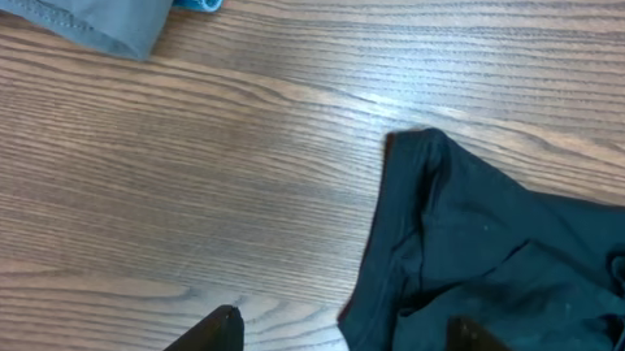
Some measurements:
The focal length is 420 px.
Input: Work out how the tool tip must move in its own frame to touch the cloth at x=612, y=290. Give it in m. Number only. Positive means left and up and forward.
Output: [-0.210, -0.152, 0.188]
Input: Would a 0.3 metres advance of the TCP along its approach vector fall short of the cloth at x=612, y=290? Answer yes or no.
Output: No
